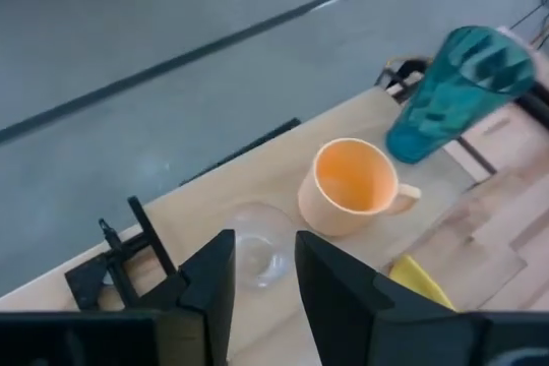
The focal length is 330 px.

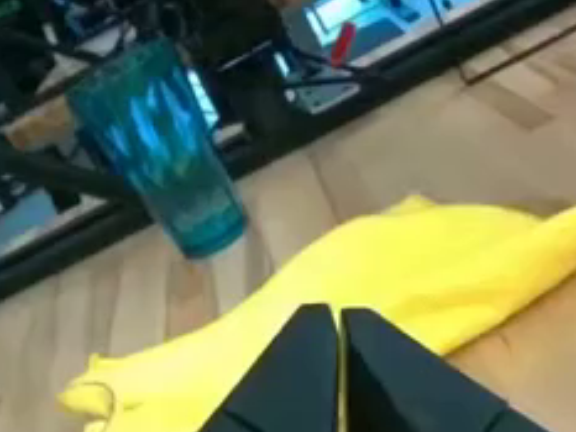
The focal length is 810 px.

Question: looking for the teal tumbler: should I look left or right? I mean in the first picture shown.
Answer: right

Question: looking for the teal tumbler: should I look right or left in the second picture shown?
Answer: left

